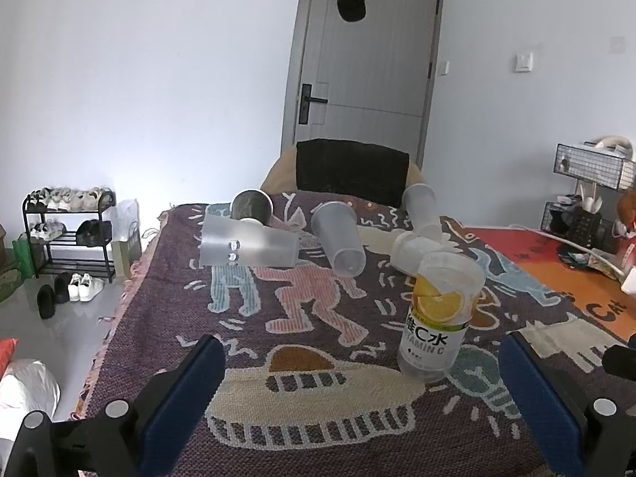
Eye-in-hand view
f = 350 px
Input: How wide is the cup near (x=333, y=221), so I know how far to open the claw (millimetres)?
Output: 63 mm
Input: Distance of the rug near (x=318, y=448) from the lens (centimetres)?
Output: 24.5 cm
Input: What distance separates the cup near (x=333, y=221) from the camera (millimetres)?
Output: 599 mm
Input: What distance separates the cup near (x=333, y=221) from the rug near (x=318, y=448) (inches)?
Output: 16.1 in
